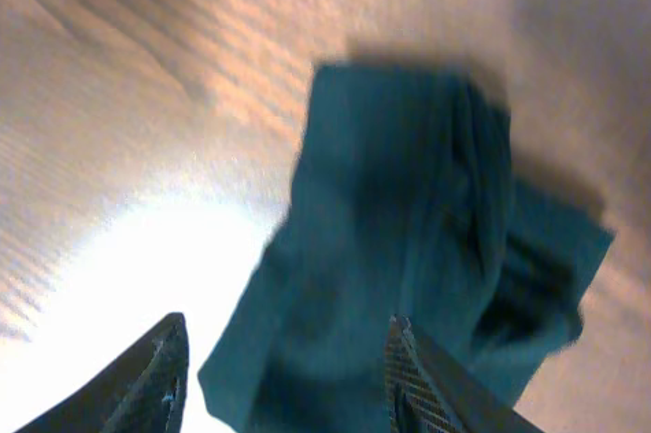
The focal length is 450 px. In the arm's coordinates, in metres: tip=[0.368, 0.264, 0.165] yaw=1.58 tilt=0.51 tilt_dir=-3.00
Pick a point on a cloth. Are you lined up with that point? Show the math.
Cloth: at (421, 237)
Going straight down, the gripper lands at: (311, 266)
Gap right in the picture: about 0.062 m
Gap up in the picture: about 0.017 m
Picture right, in the arm's axes = (cos(yaw), sin(yaw)) = (cos(1.58), sin(1.58)) = (-0.009, 1.000)
Picture up, in the arm's axes = (-sin(yaw), cos(yaw)) = (-1.000, -0.009)
Move = gap right * picture right + gap up * picture up = 0.062 * (-0.009, 1.000) + 0.017 * (-1.000, -0.009) = (-0.018, 0.062) m
Goal = tip + move = (0.368, 0.264) + (-0.018, 0.062) = (0.350, 0.326) m
Length of the move = sqrt((-0.018)^2 + 0.062^2) = 0.065 m
Lined up (within 0.02 m)? 0.065 >= 0.02, so no
